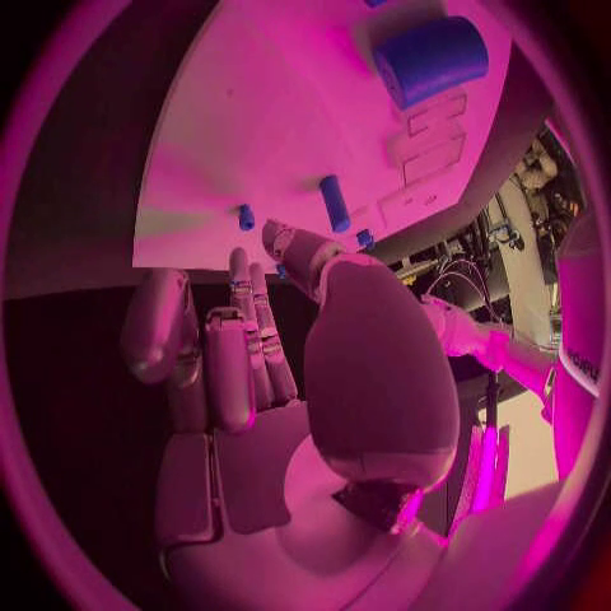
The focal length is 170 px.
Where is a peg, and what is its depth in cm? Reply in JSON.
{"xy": [334, 200], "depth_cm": 12.4}
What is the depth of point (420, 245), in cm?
50.4
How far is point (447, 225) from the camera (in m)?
0.38
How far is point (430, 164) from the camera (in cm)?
11.9
